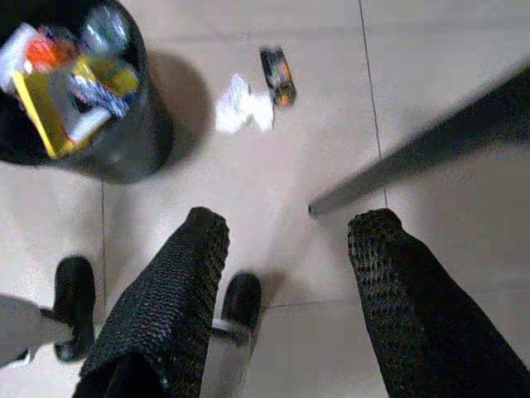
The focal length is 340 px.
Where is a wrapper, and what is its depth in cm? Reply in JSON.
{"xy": [279, 76], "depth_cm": 63.3}
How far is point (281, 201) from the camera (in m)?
0.620
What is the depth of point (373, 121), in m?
0.637
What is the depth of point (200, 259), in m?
0.069
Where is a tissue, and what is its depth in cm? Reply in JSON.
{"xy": [242, 108], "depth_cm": 63.4}
